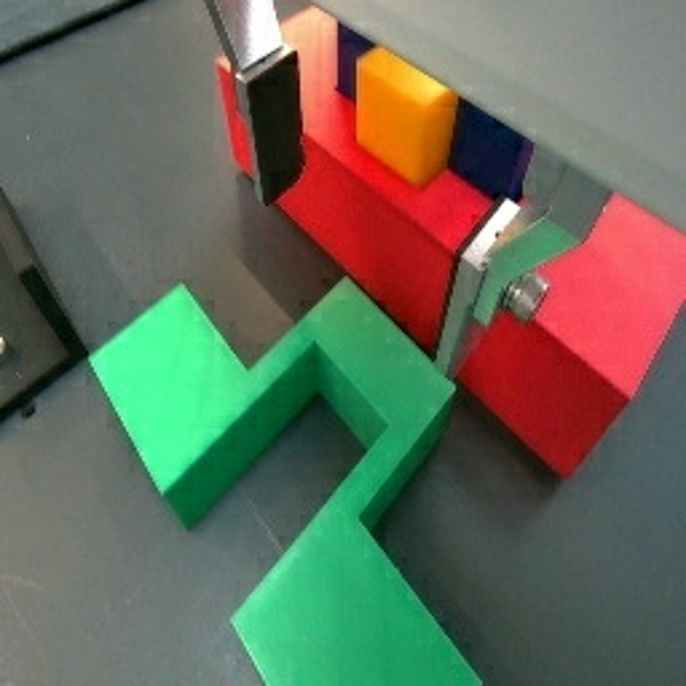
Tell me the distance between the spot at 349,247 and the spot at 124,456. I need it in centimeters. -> The distance is about 12.8 cm.
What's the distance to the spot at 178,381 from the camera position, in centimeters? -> Estimated at 16.4 cm.
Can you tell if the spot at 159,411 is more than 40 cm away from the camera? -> no
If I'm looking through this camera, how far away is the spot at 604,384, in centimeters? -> Maybe 13.5 cm.
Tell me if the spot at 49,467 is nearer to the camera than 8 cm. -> no
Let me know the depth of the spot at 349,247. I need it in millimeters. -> I'd say 214 mm.
